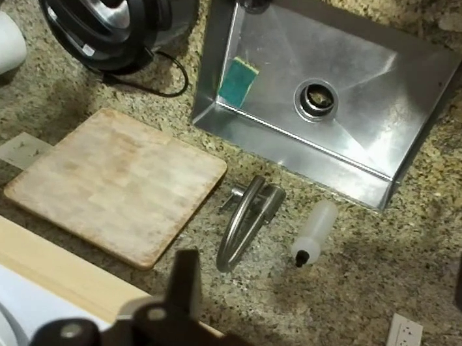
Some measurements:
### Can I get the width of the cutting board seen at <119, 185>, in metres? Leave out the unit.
0.372

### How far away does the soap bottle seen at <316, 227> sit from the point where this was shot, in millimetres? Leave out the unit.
1082

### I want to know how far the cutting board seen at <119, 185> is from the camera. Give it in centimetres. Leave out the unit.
109.8

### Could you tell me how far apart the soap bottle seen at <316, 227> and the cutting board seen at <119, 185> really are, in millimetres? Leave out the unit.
460

